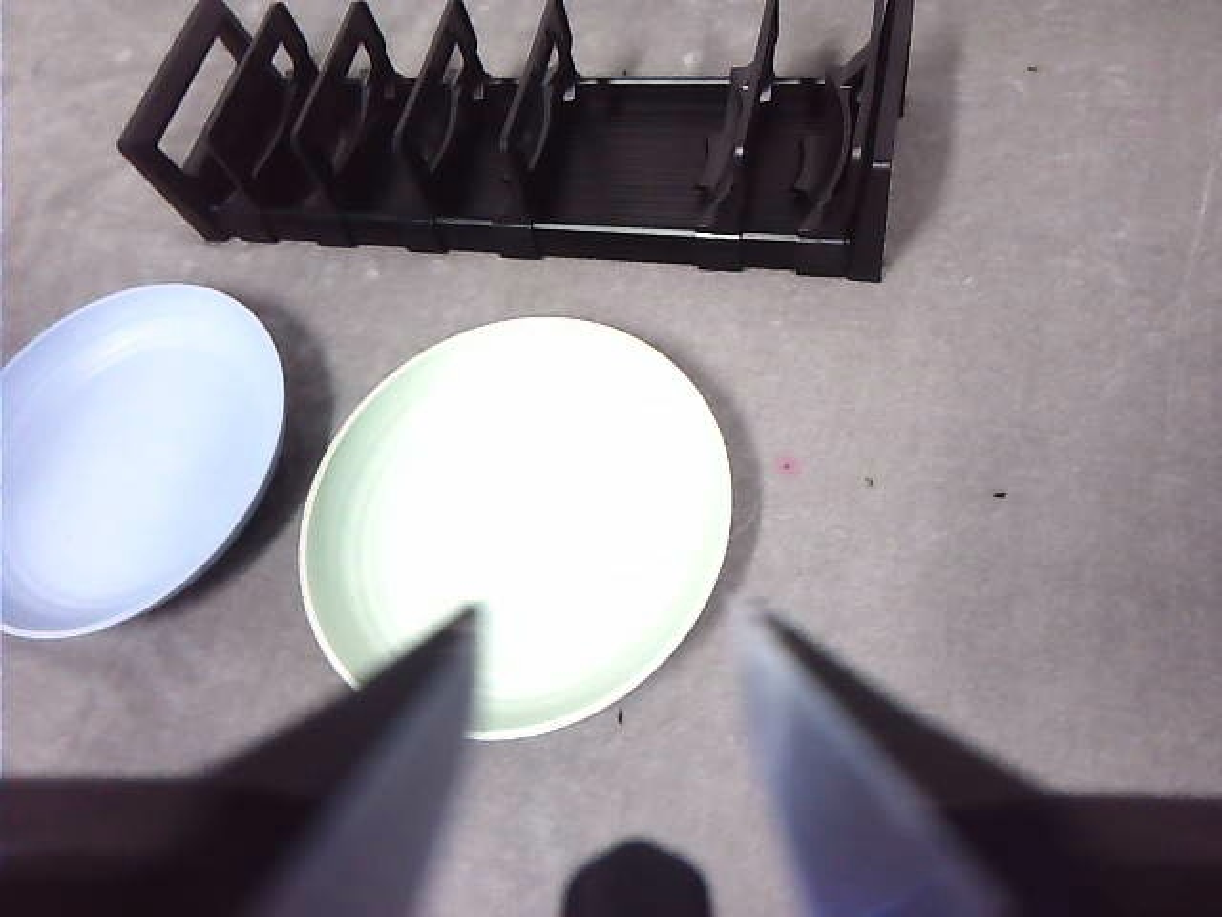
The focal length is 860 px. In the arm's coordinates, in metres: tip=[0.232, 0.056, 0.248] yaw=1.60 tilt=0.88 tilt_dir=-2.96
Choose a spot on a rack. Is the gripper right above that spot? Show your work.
Rack: pixel (516, 142)
Going straight down, the gripper lands at: (732, 805)
Error right in the picture ≈ -0.083 m
Error up in the picture ≈ 0.295 m
Picture right, in the arm's axes = (cos(yaw), sin(yaw)) = (cos(1.60), sin(1.60)) = (-0.029, 1.000)
Picture up, in the arm's axes = (-sin(yaw), cos(yaw)) = (-1.000, -0.029)
Move = error right × picture right + error up × picture up = -0.083 × (-0.029, 1.000) + 0.295 × (-1.000, -0.029) = (-0.293, -0.092) m
Goal = tip + move = (0.232, 0.056) + (-0.293, -0.092) = (-0.061, -0.036) m
Length of the move = √((-0.293)² + (-0.092)²) = 0.307 m
Lined up (within 0.02 m)? 0.307 ≥ 0.02, so no
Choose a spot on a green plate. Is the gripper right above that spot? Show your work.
Green plate: pixel (520, 516)
Going straight down, the gripper lands at: (732, 805)
Error right in the picture ≈ -0.092 m
Error up in the picture ≈ 0.129 m
Picture right, in the arm's axes = (cos(yaw), sin(yaw)) = (cos(1.60), sin(1.60)) = (-0.029, 1.000)
Picture up, in the arm's axes = (-sin(yaw), cos(yaw)) = (-1.000, -0.029)
Move = error right × picture right + error up × picture up = -0.092 × (-0.029, 1.000) + 0.129 × (-1.000, -0.029) = (-0.126, -0.096) m
Goal = tip + move = (0.232, 0.056) + (-0.126, -0.096) = (0.106, -0.040) m
Length of the move = √((-0.126)² + (-0.096)²) = 0.158 m
Lined up (within 0.02 m)? 0.158 ≥ 0.02, so no
